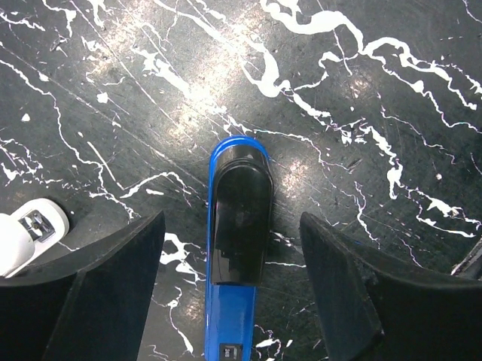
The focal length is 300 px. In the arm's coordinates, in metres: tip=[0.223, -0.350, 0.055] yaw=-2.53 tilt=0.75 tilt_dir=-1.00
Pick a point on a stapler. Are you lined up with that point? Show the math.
Stapler: at (239, 248)
Where the gripper would land if it went straight down: (231, 218)
Offset right in the image ≈ 0.004 m
Offset up in the image ≈ -0.010 m
Image right, in the arm's axes = (cos(yaw), sin(yaw)) = (cos(-2.53), sin(-2.53)) = (-0.819, -0.574)
Image up, in the arm's axes = (-sin(yaw), cos(yaw)) = (0.574, -0.819)
Move = offset right × image right + offset up × image up = 0.004 × (-0.819, -0.574) + (-0.010) × (0.574, -0.819) = (-0.009, 0.006) m
Goal = tip + move = (0.223, -0.350) + (-0.009, 0.006) = (0.214, -0.344) m
Distance to move = √((-0.009)² + 0.006²) = 0.011 m
Lined up (within 0.02 m)? 0.011 < 0.02, so yes
